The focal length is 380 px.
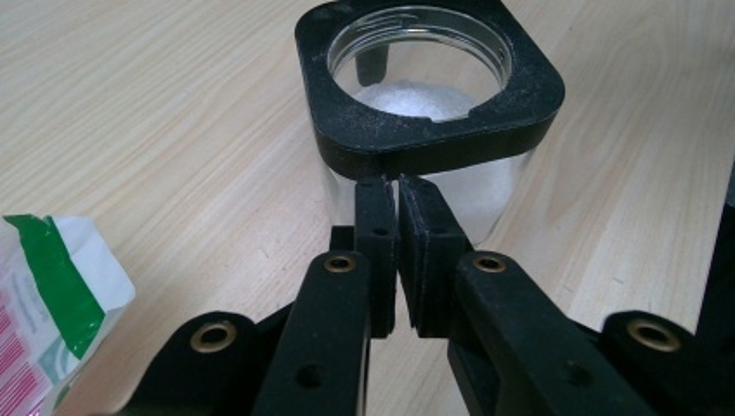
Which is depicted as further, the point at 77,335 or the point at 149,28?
the point at 149,28

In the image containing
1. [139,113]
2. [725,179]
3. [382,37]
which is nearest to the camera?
[382,37]

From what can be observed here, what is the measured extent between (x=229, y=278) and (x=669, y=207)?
0.210 m

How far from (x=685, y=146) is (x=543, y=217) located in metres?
0.097

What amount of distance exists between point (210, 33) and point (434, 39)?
20.0 cm

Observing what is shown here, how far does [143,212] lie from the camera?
0.188 m

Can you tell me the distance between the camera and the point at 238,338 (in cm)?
5.8

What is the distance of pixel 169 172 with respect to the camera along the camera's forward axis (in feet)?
0.662

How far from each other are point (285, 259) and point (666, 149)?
206mm

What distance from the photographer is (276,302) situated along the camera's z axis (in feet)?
0.527

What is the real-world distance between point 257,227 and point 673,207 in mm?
201

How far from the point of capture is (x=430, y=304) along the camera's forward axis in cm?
7.9

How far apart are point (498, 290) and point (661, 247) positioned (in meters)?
0.152

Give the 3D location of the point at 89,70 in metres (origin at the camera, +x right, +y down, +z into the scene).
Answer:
(-0.187, -0.093, 0.251)

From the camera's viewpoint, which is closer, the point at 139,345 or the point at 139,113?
the point at 139,345

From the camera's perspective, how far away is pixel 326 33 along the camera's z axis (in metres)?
0.125

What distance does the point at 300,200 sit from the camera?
18.9 cm

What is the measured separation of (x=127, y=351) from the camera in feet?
0.501

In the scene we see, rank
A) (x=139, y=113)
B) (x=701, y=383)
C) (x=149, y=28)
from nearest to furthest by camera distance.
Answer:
(x=701, y=383), (x=139, y=113), (x=149, y=28)

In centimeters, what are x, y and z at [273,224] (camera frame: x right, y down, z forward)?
(-4.5, 0.8, 18.2)

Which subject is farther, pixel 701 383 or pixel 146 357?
pixel 146 357

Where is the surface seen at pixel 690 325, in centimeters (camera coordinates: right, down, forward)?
(13.1, 4.7, 15.1)

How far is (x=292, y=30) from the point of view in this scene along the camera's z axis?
10.54 inches
